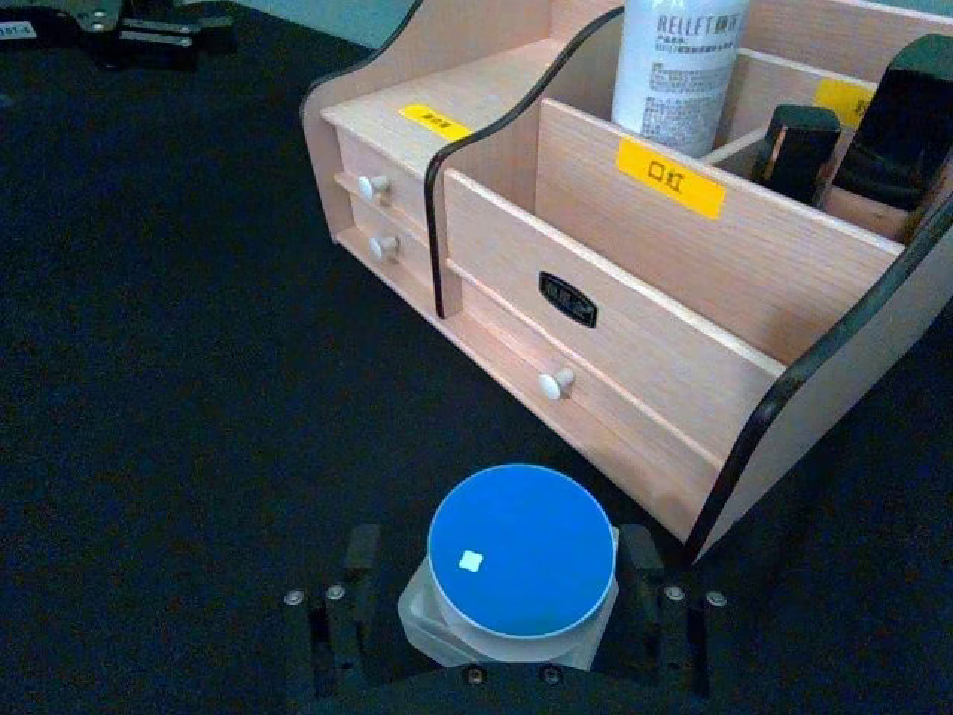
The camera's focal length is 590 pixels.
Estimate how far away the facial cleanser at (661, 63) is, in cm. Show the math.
True size ≈ 4.3 cm
Edges: (619, 53), (728, 80)
Apparent size = √((728 − 619)² + (80 − 53)²) = 112 px
Distance from the camera = focal length × true size / apparent size = 590 × 4.3 / 112 = 22.7 cm
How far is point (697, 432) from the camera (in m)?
0.199
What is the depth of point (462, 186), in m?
0.245
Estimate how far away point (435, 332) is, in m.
0.313
